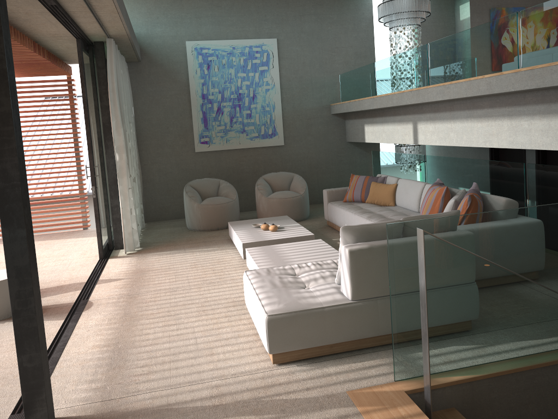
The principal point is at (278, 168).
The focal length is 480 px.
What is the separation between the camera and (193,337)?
3778 millimetres

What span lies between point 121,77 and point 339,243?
3.89 m

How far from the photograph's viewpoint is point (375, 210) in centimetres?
641

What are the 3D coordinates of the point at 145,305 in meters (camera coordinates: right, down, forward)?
(-1.27, 1.30, 4.59)

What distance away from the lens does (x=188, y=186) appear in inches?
322

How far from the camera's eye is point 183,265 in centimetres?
585

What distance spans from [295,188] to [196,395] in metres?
5.51

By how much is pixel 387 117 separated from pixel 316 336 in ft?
17.0

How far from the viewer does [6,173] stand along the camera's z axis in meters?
2.56

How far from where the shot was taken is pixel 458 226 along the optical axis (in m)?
2.97

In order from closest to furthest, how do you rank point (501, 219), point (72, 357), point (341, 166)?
1. point (501, 219)
2. point (72, 357)
3. point (341, 166)

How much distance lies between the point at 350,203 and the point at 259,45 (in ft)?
12.5

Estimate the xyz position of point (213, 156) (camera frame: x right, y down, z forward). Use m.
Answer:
(-1.25, -0.24, 9.17)

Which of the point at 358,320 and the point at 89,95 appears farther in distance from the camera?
the point at 89,95

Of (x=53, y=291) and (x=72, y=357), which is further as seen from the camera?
(x=53, y=291)

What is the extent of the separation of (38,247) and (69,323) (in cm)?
379

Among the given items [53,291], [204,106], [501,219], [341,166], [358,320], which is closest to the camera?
[501,219]

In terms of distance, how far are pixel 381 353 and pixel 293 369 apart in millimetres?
617

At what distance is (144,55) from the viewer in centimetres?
877

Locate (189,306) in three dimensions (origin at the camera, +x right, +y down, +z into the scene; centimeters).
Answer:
(-83, 127, 447)

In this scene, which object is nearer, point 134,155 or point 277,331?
point 277,331

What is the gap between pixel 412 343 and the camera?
9.69 ft

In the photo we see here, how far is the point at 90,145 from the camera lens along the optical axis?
631 centimetres
